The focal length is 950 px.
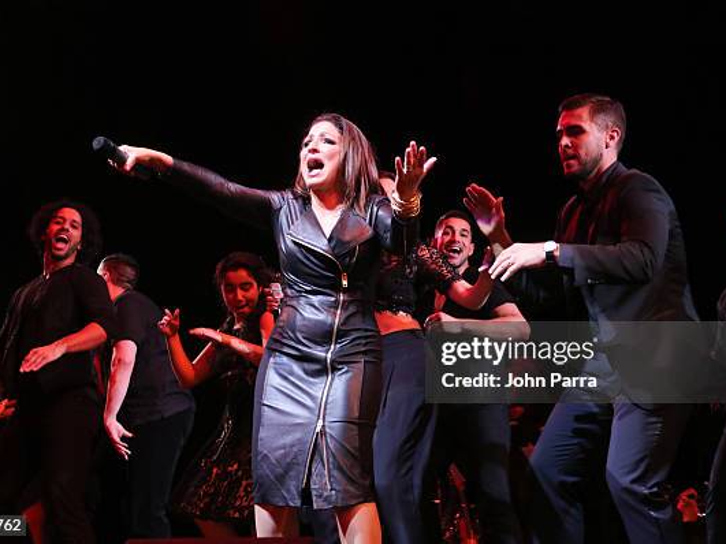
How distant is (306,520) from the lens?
4723 mm

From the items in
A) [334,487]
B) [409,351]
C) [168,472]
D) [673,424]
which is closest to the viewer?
[334,487]

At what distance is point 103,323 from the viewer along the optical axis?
4.43m

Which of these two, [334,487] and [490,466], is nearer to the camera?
[334,487]

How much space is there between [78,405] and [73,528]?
552mm

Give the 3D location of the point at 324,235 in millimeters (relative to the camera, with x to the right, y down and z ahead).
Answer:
(-124, -117, 3069)

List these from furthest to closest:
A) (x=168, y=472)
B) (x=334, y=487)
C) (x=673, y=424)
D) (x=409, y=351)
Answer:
(x=168, y=472), (x=409, y=351), (x=673, y=424), (x=334, y=487)

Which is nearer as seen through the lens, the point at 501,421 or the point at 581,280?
the point at 581,280

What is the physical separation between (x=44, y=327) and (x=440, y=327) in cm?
184

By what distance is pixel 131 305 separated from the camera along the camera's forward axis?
5.31 metres

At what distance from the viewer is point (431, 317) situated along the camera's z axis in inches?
173

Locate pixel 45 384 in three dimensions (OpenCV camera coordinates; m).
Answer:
(-1.43, 0.51, 4.26)

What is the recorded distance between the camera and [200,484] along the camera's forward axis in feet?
14.8

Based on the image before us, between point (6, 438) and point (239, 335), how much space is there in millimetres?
1192

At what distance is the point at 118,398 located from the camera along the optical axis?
4.87 meters

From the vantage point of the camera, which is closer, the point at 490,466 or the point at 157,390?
the point at 490,466

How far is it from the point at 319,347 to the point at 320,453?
0.33 meters

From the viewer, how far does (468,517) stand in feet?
17.7

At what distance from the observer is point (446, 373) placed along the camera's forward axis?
4357 mm

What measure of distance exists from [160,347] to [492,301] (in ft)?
6.53

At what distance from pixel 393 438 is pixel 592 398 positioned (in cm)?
82

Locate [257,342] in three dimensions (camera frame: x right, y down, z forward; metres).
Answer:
(-0.52, 0.35, 4.72)

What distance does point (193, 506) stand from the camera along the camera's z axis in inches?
176
